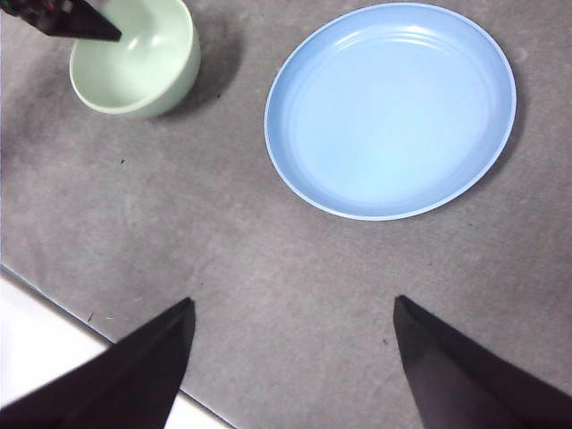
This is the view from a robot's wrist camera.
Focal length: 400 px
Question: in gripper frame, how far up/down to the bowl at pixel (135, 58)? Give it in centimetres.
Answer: Up: 7.0 centimetres.

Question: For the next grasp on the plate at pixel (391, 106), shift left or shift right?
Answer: Right.

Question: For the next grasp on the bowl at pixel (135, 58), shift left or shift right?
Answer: Left.

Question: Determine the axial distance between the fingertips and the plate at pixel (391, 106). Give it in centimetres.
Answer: 26.1 centimetres.

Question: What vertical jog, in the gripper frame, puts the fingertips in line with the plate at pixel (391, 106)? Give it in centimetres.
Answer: Up: 3.1 centimetres.

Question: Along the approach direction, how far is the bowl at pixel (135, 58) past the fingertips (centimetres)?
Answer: 37.2 centimetres.

